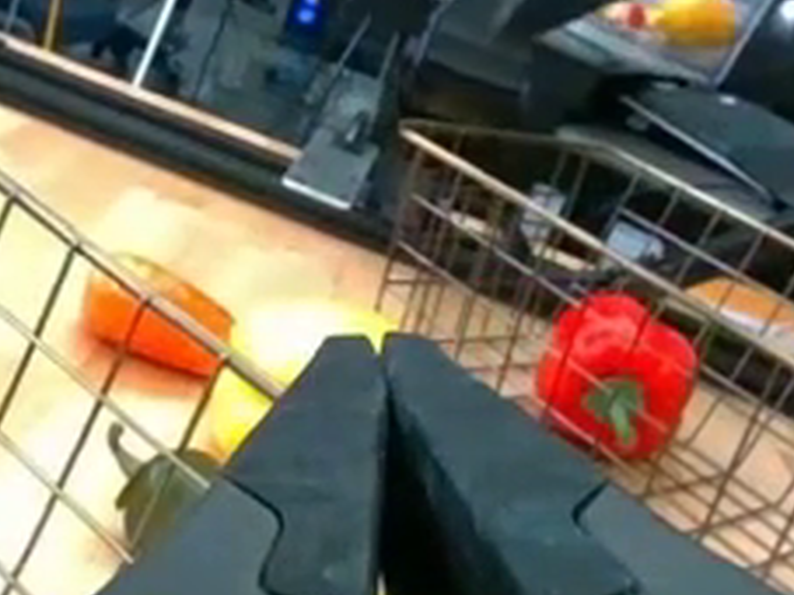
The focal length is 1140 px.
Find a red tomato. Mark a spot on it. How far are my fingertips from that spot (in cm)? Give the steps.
Where the fingertips would meet: pixel (346, 394), depth ≈ 11.0 cm
Red tomato: pixel (617, 379), depth ≈ 56.8 cm
Forward = object depth − fingertip depth = 56.8 − 11.0 = 45.8 cm
Right of the fingertips ≈ 17.9 cm
Down from the fingertips ≈ 7.3 cm
Straight-line distance = √(forward² + right² + down²) = √(45.8² + 17.9² + 7.3²) = 49.7 cm
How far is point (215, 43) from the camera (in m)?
2.907
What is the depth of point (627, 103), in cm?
106.8
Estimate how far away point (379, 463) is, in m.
0.082
